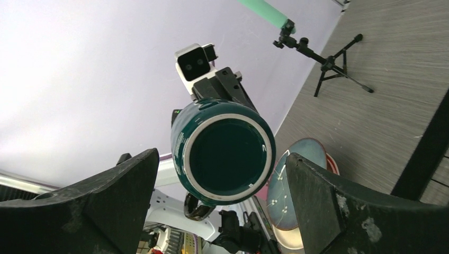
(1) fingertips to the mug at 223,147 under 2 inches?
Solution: Yes
